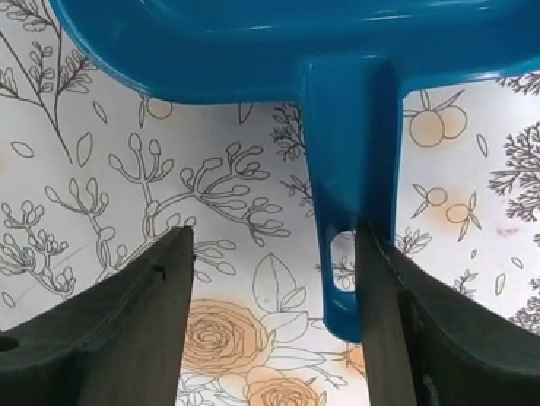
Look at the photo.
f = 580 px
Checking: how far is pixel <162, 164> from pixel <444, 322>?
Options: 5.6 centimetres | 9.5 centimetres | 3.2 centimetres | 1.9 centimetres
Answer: 9.5 centimetres
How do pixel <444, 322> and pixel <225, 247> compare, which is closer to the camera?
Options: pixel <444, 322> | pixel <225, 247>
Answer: pixel <444, 322>
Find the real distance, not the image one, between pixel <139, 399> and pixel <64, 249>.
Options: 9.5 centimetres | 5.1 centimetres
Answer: 9.5 centimetres
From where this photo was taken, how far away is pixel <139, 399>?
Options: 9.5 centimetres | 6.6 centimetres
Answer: 9.5 centimetres
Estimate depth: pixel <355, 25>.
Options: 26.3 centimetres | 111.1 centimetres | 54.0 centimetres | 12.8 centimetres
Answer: 12.8 centimetres
